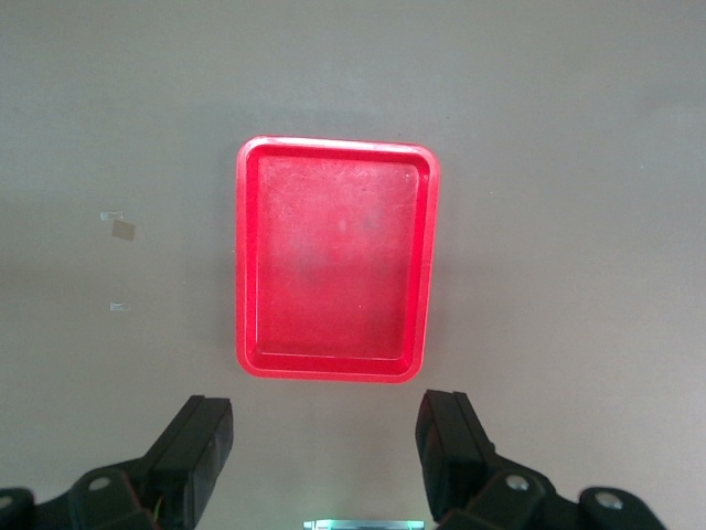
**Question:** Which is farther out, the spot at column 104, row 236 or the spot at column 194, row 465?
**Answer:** The spot at column 104, row 236

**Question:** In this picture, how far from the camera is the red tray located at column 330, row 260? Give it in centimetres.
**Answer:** 60 cm

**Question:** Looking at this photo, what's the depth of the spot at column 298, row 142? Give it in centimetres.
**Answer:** 55 cm

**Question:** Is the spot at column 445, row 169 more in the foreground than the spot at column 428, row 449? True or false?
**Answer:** False

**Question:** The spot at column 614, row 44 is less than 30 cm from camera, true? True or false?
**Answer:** False

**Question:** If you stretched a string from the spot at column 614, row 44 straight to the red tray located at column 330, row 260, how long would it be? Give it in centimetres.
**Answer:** 47 cm

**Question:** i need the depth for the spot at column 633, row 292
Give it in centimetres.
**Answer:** 62 cm

